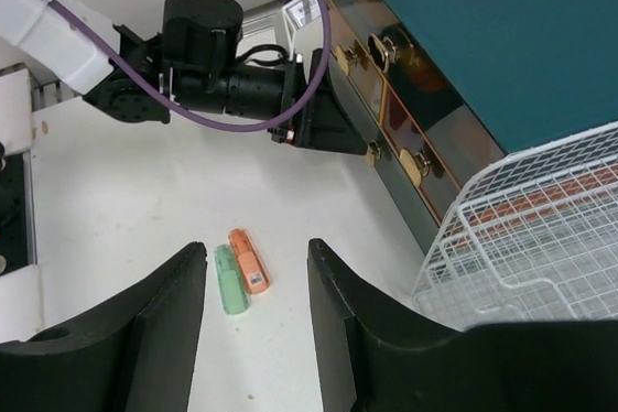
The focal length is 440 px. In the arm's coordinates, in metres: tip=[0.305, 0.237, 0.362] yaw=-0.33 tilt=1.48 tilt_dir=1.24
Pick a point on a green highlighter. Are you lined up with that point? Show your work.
Green highlighter: at (234, 297)
Spot straight below the gripper: (297, 408)
Error right in the picture ≈ -0.065 m
Error up in the picture ≈ 0.112 m
Picture right, in the arm's axes = (cos(yaw), sin(yaw)) = (cos(-0.33), sin(-0.33)) = (0.946, -0.324)
Picture up, in the arm's axes = (-sin(yaw), cos(yaw)) = (0.324, 0.946)
Move = error right × picture right + error up × picture up = -0.065 × (0.946, -0.324) + 0.112 × (0.324, 0.946) = (-0.025, 0.127) m
Goal = tip + move = (0.305, 0.237) + (-0.025, 0.127) = (0.280, 0.364) m
Length of the move = √((-0.025)² + 0.127²) = 0.129 m
Lined up (within 0.02 m)? 0.129 ≥ 0.02, so no
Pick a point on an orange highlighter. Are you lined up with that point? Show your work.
Orange highlighter: at (253, 273)
Spot straight below the gripper: (297, 408)
Error right in the picture ≈ -0.043 m
Error up in the picture ≈ 0.138 m
Picture right, in the arm's axes = (cos(yaw), sin(yaw)) = (cos(-0.33), sin(-0.33)) = (0.946, -0.324)
Picture up, in the arm's axes = (-sin(yaw), cos(yaw)) = (0.324, 0.946)
Move = error right × picture right + error up × picture up = -0.043 × (0.946, -0.324) + 0.138 × (0.324, 0.946) = (0.004, 0.144) m
Goal = tip + move = (0.305, 0.237) + (0.004, 0.144) = (0.309, 0.381) m
Length of the move = √(0.004² + 0.144²) = 0.144 m
Lined up (within 0.02 m)? 0.144 ≥ 0.02, so no
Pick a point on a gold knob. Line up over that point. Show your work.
Gold knob: at (415, 165)
Spot straight below the gripper: (297, 408)
Error right in the picture ≈ 0.125 m
Error up in the picture ≈ 0.184 m
Picture right, in the arm's axes = (cos(yaw), sin(yaw)) = (cos(-0.33), sin(-0.33)) = (0.946, -0.324)
Picture up, in the arm's axes = (-sin(yaw), cos(yaw)) = (0.324, 0.946)
Move = error right × picture right + error up × picture up = 0.125 × (0.946, -0.324) + 0.184 × (0.324, 0.946) = (0.178, 0.134) m
Goal = tip + move = (0.305, 0.237) + (0.178, 0.134) = (0.483, 0.371) m
Length of the move = √(0.178² + 0.134²) = 0.223 m
Already lined up (within 0.02 m)? 0.223 ≥ 0.02, so no
